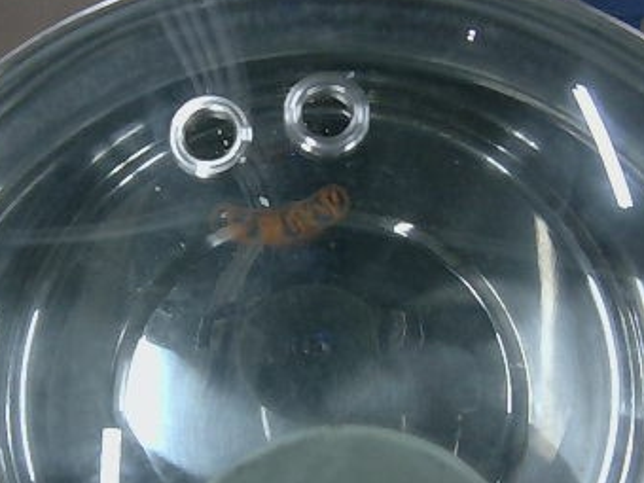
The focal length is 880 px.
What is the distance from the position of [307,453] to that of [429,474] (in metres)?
0.021

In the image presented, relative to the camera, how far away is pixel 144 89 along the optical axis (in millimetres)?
184

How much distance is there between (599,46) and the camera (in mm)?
181

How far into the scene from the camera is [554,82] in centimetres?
18.7

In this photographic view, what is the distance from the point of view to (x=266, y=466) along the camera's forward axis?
5.91 inches

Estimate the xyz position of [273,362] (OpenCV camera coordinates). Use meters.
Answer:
(-0.013, 0.033, 0.237)

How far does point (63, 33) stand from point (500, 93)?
91 mm

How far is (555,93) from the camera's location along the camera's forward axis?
18.8 centimetres

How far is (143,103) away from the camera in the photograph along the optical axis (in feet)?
0.611

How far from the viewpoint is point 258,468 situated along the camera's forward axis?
0.150 m

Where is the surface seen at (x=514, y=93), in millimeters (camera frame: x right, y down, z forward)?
(41, -31, 191)

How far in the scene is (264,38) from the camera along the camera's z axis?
182 mm

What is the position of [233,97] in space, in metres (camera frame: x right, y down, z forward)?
(-0.019, -0.031, 0.191)

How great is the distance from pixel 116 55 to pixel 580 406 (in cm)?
15.1

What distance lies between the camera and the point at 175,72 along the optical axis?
0.601 ft

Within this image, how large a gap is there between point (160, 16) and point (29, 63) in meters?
0.027
